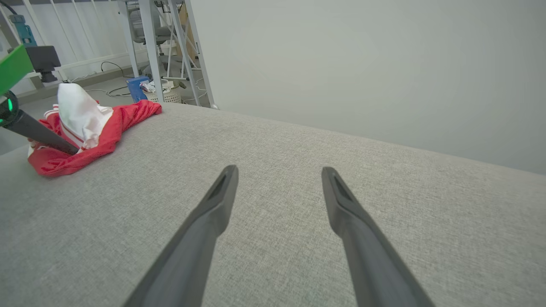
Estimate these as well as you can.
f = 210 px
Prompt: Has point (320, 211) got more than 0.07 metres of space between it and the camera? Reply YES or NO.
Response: YES

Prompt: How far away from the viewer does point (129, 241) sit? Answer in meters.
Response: 0.168 metres

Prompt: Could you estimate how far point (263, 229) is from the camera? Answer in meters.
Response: 0.168 metres

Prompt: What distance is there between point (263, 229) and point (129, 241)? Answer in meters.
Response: 0.111 metres

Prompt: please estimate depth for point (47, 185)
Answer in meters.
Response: 0.246 metres

